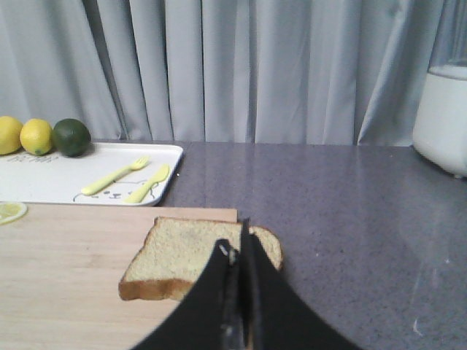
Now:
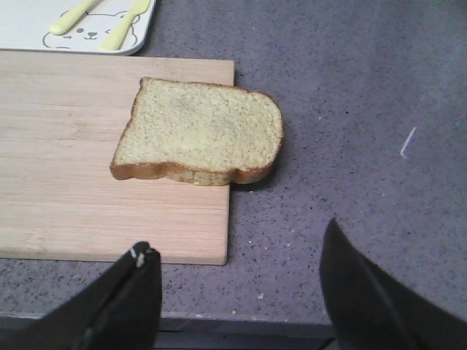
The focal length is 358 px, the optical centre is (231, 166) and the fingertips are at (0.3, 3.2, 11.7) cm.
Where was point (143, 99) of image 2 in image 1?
[156, 232]
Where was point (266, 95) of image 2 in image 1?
[266, 229]
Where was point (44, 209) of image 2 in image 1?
[47, 326]
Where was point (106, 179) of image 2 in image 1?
[112, 299]
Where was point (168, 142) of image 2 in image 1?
[175, 263]
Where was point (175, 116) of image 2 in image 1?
[184, 243]
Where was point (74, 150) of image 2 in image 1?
[86, 276]
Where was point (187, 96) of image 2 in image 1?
[195, 229]
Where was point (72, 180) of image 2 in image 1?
[79, 300]
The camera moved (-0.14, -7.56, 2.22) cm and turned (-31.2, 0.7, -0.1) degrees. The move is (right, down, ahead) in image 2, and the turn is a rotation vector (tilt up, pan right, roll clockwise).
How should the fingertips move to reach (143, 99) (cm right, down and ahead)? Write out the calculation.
Match in image 1: (156, 232)
Lens distortion: small
With the camera's turn undone = (156, 232) rotated by (31.2, -0.7, 0.1) degrees = (147, 30)
Disparity in y = 30 - 99 = -69 px
Pixels from centre = 30 - 166 = -136 px
Depth = (focal length * move down - pixels from centre * move ahead) / disparity = (358 * (-7.56) - (-136) * 2.22) / (-69) = (-2706.48 - (-301.92)) / (-69) = -2404.56 / (-69) = 34.8 cm
Right of the camera = (x - centre x) * depth / focal length = (143 - 231) * 34.8 / 358 = -8.6 cm
Down from the camera = (y - centre y) * depth / focal length = (99 - 166) * 34.8 / 358 = -6.5 cm
Offset = (right, down, depth) - fingertips = (-8.6, -6.5, 34.8) - (0.3, 3.2, 11.7) = (-8.9, -9.7, 23.1) cm
Between the fingers? no
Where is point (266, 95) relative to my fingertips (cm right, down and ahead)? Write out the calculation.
Match in image 1: (266, 229)
Lens distortion: small
With the camera's turn undone = (266, 229) rotated by (31.2, -0.7, 0.1) degrees = (263, 27)
Disparity in y = 27 - 95 = -68 px
Pixels from centre = 27 - 166 = -139 px
Depth = (focal length * move down - pixels from centre * move ahead) / disparity = (358 * (-7.56) - (-139) * 2.22) / (-68) = (-2706.48 - (-308.58)) / (-68) = -2397.9 / (-68) = 35.3 cm
Right of the camera = (x - centre x) * depth / focal length = (266 - 231) * 35.3 / 358 = 3.5 cm
Down from the camera = (y - centre y) * depth / focal length = (95 - 166) * 35.3 / 358 = -7.0 cm
Offset = (right, down, depth) - fingertips = (3.5, -7.0, 35.3) - (0.3, 3.2, 11.7) = (3.2, -10.2, 23.6) cm
Between the fingers? no
